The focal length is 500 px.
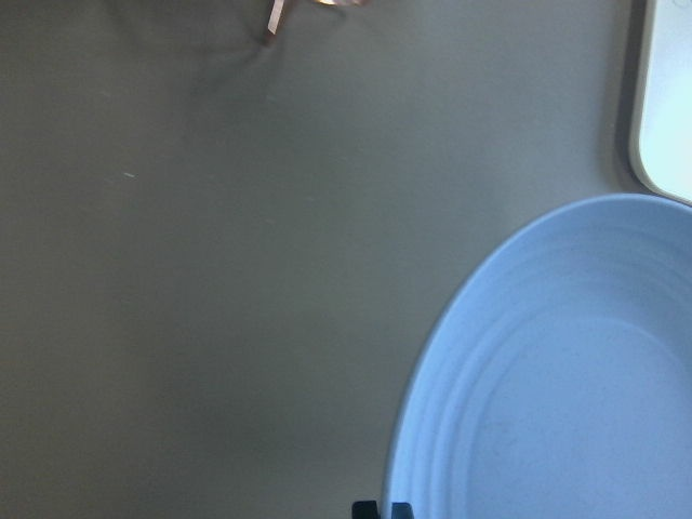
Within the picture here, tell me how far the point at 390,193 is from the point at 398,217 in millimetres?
15

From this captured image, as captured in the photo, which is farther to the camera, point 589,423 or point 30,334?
point 30,334

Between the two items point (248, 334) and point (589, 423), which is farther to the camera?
point (248, 334)

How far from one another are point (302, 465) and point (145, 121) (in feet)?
0.655

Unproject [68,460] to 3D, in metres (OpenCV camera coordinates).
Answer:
(-0.132, 0.094, 0.238)

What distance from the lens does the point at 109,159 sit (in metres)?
0.246

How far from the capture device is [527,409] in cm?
18.5

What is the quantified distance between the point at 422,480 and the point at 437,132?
0.211 meters

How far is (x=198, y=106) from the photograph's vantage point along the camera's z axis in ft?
0.858

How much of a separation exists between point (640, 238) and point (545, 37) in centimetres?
20.5

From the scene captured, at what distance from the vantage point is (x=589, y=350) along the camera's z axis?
7.65 inches

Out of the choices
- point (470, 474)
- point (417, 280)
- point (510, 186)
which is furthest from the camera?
point (510, 186)

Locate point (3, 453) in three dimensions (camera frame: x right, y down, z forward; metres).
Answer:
(-0.157, 0.088, 0.229)

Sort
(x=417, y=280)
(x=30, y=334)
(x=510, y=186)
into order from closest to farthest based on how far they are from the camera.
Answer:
(x=30, y=334) < (x=417, y=280) < (x=510, y=186)

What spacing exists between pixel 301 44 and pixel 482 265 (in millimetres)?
177

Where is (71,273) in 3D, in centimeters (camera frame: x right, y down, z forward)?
(-13.1, 0.5, 24.0)

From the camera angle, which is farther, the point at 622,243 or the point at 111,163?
the point at 111,163

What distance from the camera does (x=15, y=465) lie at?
230mm

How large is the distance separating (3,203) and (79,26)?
0.093 meters

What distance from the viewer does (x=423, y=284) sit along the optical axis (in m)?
0.306

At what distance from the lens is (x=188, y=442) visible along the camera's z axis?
25.7 cm

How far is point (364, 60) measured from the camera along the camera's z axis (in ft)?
0.968

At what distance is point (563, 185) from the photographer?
1.125ft
